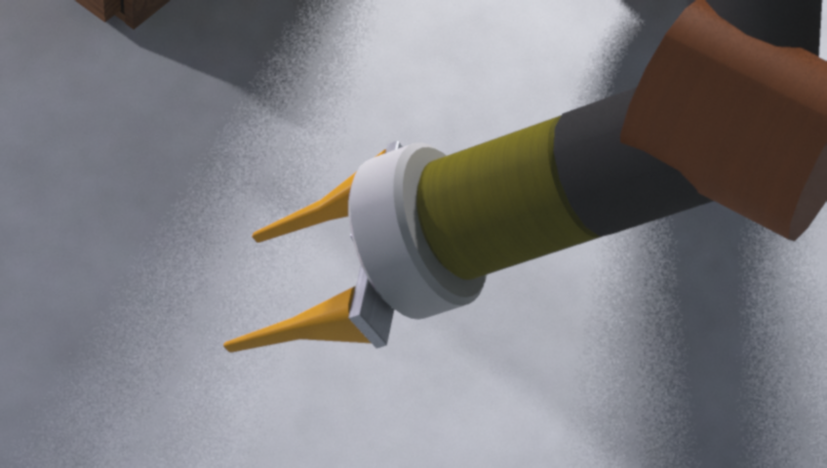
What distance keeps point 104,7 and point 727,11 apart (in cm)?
49.1

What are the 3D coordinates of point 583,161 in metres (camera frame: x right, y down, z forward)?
(0.065, -0.028, 1.028)

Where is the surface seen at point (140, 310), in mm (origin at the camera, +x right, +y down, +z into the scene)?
(-134, 38, 1329)

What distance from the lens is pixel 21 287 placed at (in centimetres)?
133.4

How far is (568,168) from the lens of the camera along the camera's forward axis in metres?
1.03

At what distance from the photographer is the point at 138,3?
55.94 inches

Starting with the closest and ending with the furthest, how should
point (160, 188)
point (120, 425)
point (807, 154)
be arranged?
point (807, 154), point (120, 425), point (160, 188)

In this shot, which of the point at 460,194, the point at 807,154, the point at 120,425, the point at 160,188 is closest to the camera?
the point at 807,154

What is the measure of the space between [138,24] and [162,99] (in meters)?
0.05

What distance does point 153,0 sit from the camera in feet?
4.70

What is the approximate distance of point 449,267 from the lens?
107.0 centimetres

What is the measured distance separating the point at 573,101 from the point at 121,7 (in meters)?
0.24

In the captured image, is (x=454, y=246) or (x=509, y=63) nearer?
(x=454, y=246)

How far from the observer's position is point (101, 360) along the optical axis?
51.61 inches

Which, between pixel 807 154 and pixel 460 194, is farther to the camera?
pixel 460 194

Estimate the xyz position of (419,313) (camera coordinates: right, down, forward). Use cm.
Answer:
(0.3, 3.2, 108.4)

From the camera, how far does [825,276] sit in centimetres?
136.1

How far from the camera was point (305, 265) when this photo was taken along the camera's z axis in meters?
1.35

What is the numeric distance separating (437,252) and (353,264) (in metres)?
0.29

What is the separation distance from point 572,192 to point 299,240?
34.7 cm

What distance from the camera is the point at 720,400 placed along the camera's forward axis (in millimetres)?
1315

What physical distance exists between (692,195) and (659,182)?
0.01 metres
